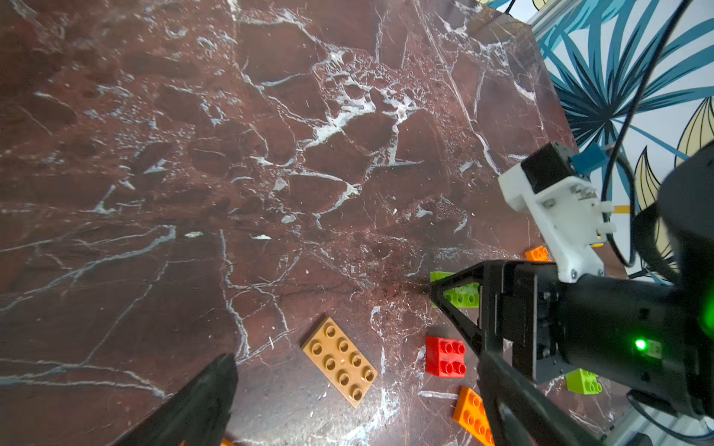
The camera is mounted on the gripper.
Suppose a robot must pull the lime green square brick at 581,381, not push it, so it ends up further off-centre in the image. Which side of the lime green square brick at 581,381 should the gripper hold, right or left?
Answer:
right
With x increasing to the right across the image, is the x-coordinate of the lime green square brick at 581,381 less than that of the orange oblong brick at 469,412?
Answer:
no
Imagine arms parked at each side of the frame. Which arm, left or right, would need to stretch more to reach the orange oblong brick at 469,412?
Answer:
left
